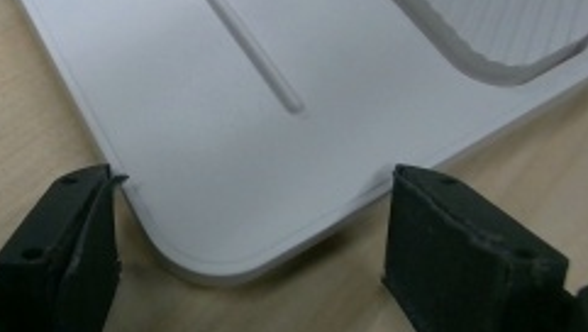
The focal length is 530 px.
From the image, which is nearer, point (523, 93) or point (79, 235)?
point (79, 235)

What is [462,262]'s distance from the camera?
0.076 meters

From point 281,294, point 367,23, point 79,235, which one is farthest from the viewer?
point 367,23

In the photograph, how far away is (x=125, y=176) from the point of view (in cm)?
10.1

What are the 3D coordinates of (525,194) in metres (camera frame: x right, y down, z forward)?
(0.052, 0.006, 0.131)

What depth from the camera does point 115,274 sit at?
0.097m

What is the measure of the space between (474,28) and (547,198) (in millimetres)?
44

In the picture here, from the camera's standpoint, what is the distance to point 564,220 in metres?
0.130

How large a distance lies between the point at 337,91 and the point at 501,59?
47mm

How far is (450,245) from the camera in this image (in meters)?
0.079

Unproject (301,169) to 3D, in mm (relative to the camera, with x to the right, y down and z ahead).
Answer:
(1, 1, 103)

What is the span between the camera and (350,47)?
0.122m

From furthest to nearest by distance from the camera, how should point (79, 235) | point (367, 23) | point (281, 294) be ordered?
point (367, 23)
point (281, 294)
point (79, 235)

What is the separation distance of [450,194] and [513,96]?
6.3cm

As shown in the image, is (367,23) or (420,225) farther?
(367,23)

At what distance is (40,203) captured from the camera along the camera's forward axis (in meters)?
0.070

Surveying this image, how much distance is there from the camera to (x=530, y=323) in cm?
7.0

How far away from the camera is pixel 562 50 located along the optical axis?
0.472ft

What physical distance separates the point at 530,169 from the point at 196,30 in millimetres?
85

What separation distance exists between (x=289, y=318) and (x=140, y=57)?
63mm

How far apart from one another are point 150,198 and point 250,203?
1.9cm

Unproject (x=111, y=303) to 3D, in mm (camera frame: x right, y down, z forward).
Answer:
(-33, 25, 91)
